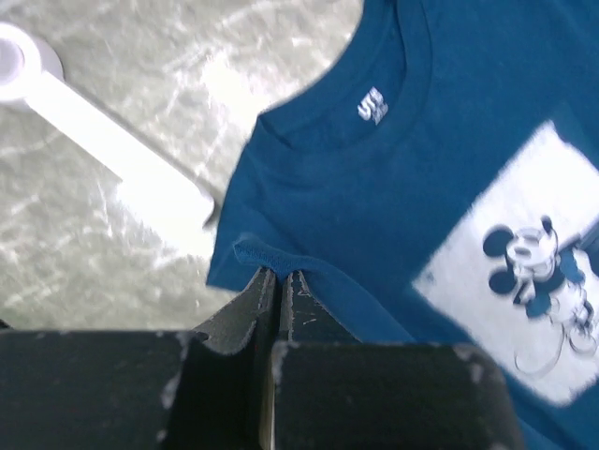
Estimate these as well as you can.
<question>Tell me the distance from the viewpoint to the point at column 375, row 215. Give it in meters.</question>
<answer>0.304 m</answer>
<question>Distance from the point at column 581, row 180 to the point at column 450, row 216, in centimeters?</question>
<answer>11.6 cm</answer>
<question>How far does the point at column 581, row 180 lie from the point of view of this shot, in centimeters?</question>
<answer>30.6 cm</answer>
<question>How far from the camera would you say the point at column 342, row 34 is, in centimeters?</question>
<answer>29.4 cm</answer>
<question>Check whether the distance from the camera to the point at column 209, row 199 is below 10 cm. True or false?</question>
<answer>false</answer>
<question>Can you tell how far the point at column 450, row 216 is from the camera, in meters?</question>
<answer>0.306 m</answer>
